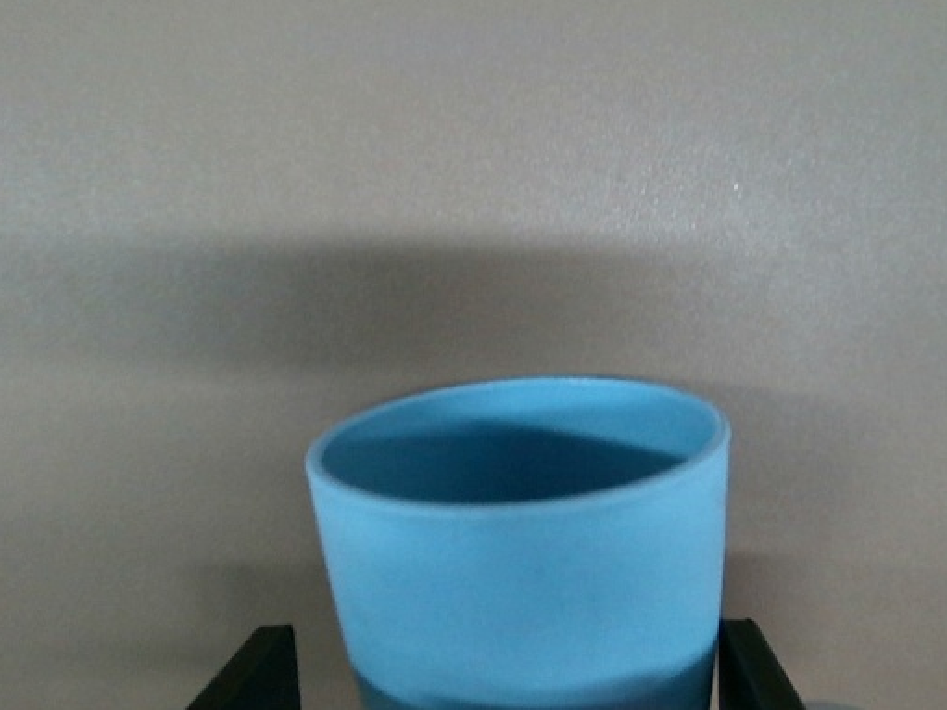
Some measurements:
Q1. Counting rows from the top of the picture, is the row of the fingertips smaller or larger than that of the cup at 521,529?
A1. Larger.

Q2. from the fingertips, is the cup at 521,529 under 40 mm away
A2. No.

